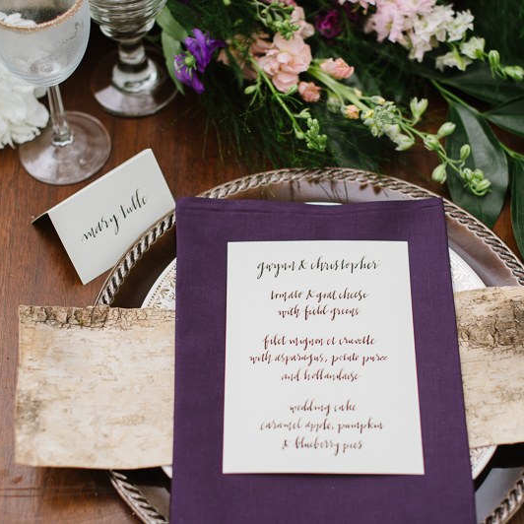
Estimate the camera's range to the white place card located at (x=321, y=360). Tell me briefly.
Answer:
Measured from the camera, the white place card located at (x=321, y=360) is 466 millimetres away.
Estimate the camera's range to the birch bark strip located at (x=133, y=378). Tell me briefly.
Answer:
Measured from the camera, the birch bark strip located at (x=133, y=378) is 453 millimetres away.
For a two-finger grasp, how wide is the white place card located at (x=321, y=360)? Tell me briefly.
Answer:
The breadth of the white place card located at (x=321, y=360) is about 124 millimetres.
